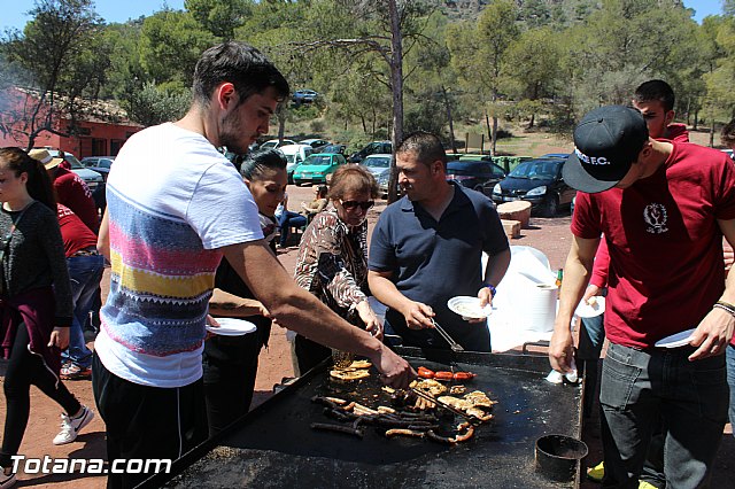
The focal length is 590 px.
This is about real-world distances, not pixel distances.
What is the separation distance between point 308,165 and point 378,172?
5.02m

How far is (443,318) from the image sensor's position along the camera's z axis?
3.52 metres

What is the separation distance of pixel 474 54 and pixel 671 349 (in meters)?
42.1

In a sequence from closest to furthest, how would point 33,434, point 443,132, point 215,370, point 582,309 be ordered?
point 215,370
point 582,309
point 33,434
point 443,132

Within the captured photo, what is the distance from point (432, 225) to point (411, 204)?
0.69 ft

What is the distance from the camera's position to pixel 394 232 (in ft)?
11.9

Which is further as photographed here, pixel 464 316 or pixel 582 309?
pixel 582 309

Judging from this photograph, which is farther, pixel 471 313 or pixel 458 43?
pixel 458 43

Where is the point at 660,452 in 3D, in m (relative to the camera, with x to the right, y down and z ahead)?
(1.67, 1.18, 3.36)

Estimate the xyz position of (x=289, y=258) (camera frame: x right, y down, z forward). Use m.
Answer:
(-1.54, 0.29, 11.75)

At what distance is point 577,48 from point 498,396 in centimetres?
4725

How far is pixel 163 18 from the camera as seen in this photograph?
1912 inches

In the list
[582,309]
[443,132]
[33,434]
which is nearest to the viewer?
[582,309]

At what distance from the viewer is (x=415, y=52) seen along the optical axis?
40406 mm

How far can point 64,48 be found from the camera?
21.6 metres

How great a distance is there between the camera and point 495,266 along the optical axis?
147 inches

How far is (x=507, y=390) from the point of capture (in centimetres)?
289

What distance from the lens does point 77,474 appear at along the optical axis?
3.93 m

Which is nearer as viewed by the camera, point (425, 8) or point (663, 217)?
point (663, 217)

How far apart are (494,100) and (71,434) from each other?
3982cm

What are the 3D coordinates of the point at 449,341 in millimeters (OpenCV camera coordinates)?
(453, 535, 3262)

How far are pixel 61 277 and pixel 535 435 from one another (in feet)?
9.18

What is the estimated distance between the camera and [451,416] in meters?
2.58
